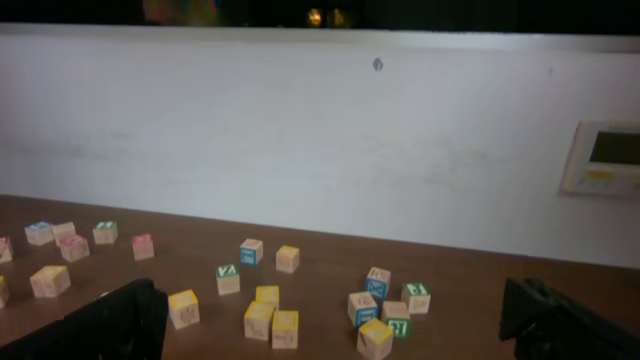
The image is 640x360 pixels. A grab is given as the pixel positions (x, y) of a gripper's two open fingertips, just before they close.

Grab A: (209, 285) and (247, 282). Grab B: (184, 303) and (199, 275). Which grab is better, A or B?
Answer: A

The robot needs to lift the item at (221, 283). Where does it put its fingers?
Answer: [[210, 287], [244, 280]]

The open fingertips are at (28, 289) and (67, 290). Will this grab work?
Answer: Yes

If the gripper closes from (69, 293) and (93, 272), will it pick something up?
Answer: No

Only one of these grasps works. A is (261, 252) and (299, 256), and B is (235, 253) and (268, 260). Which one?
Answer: B

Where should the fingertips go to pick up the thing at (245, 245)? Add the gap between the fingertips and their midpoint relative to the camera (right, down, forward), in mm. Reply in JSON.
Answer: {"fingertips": [[238, 254], [265, 259]], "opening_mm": 53, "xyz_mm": [-114, 136, 566]}

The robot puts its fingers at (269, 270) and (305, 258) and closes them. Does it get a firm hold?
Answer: Yes

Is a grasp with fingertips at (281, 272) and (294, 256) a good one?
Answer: Yes

